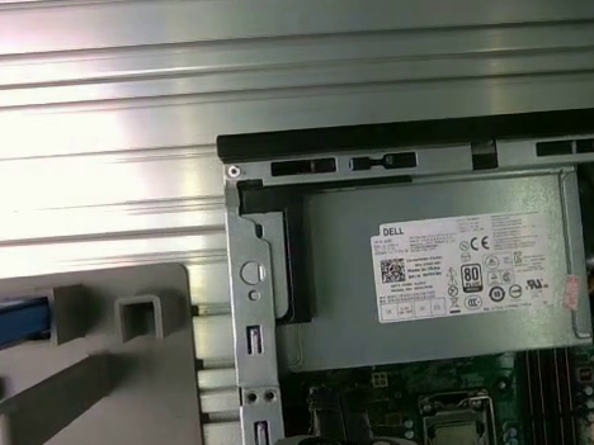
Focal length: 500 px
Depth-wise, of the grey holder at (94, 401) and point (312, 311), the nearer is point (312, 311).
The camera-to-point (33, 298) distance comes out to 13.0 inches.
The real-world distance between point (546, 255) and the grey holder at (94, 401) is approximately 11.7 inches.
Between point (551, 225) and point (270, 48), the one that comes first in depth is point (551, 225).
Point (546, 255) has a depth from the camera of 8.5 inches.
